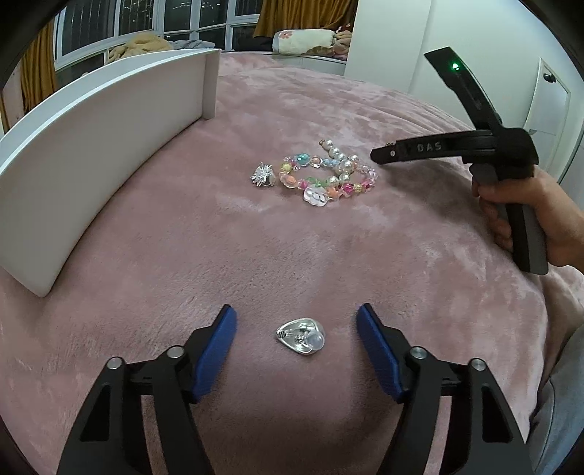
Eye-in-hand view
Out of the point at column 337, row 364 and the point at column 442, row 120, which is closer in? Reply in plain English.

The point at column 337, row 364 is closest.

How far from the camera would you say the point at column 129, row 227 is? Round it. Reply in plain English.

Approximately 0.13 meters.

Which one is more distant from the lens: the point at column 292, row 77 or the point at column 179, row 235? Reply in plain English.

The point at column 292, row 77 is deeper.

Could you estimate how far the point at column 171, row 205 is from the camera? Round it. Reply in plain English.

The camera is 0.14 meters from the point at column 171, row 205.

